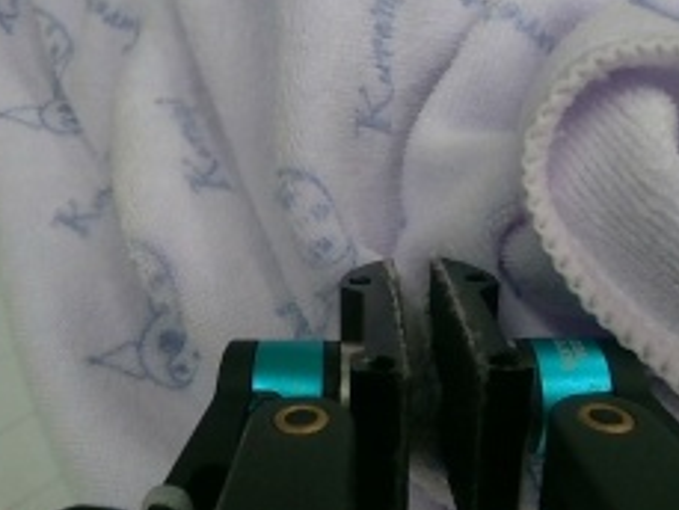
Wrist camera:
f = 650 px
farther item, the point at (615,57) vs the point at (4,300) = The point at (4,300).
camera depth of the point at (250,395) = 0.082 metres.
nearest pick (the point at (188,209), the point at (140,22)) = The point at (188,209).
depth of the point at (84,182) = 0.174 metres.
the point at (529,458) z distance from camera = 0.079 metres.
